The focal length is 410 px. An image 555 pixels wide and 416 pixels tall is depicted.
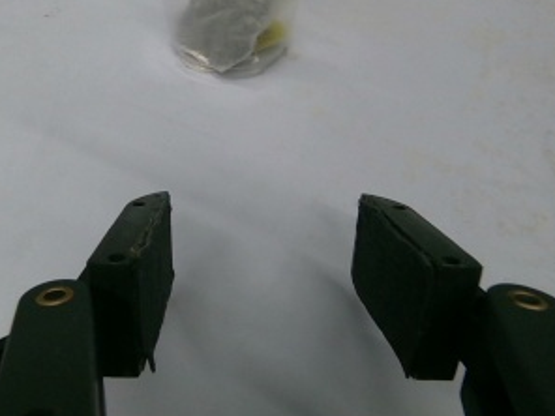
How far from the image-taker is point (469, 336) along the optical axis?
0.236 ft

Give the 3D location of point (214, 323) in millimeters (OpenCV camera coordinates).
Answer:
(-17, 31, 109)

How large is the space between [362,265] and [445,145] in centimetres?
7.5

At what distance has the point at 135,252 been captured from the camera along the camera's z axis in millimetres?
68

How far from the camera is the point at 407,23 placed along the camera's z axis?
0.608ft

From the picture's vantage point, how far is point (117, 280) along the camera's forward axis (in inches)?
2.56

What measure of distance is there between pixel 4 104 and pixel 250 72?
94mm

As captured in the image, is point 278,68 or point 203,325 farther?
point 278,68

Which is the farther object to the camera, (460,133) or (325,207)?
(460,133)

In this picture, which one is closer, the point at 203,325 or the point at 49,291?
the point at 49,291

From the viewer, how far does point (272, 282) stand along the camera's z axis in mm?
117

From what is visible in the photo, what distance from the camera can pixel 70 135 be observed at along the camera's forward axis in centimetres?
13.7

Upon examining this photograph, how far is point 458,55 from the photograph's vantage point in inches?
6.95

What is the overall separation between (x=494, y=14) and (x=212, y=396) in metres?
0.198

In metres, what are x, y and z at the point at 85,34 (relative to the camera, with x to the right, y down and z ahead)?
(-0.082, -0.074, 0.166)

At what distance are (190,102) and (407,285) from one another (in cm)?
10.6

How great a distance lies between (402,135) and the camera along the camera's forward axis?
151mm
